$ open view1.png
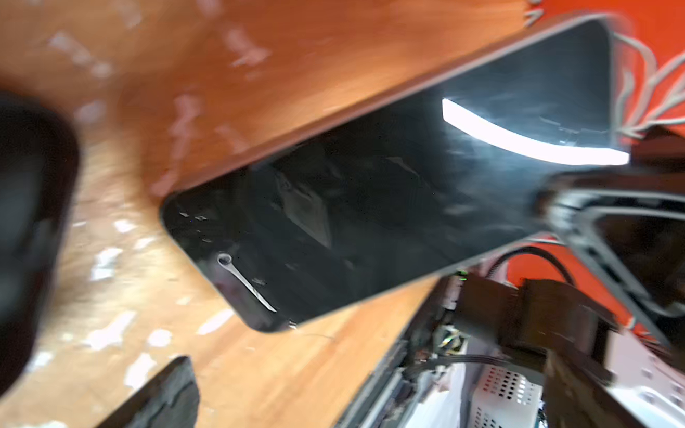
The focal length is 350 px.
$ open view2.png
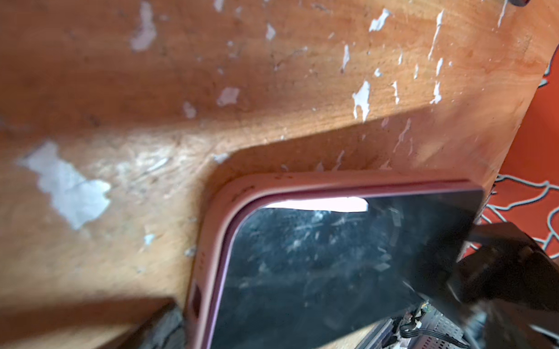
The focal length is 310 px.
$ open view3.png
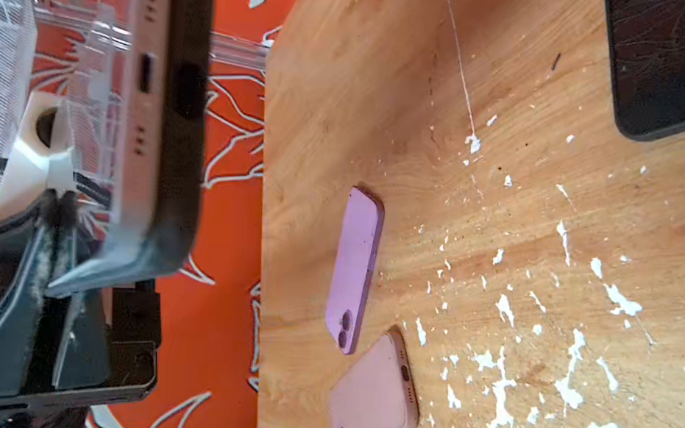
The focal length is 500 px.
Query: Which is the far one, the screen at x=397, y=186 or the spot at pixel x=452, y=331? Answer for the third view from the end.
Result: The more distant is the spot at pixel x=452, y=331.
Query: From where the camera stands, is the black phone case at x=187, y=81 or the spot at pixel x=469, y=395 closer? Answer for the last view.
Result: The black phone case at x=187, y=81 sits closer.
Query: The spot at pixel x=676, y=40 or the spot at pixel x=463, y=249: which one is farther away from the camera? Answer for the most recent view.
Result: The spot at pixel x=463, y=249 lies farther out.
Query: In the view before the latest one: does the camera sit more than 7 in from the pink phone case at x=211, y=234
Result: No
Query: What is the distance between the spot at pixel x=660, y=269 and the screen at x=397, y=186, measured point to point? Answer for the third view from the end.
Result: 4.3 in or so.
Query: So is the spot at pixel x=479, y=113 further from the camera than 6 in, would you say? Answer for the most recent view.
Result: Yes
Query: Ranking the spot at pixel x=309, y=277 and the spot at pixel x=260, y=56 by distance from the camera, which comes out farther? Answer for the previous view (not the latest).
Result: The spot at pixel x=309, y=277 is the more distant one.
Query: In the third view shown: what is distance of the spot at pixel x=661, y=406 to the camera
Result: About 7.9 in from the camera.
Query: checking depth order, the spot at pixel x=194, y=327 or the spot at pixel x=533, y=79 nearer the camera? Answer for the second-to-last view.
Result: The spot at pixel x=194, y=327, I think.
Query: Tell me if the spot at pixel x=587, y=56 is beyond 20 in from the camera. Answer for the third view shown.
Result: No
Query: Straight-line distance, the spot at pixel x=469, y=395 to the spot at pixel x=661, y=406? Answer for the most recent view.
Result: 5.2 in or so.
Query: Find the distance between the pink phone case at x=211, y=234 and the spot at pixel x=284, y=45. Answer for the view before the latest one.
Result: I'd say 2.1 in.
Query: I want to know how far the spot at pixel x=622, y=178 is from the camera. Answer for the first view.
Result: Around 4.4 in.
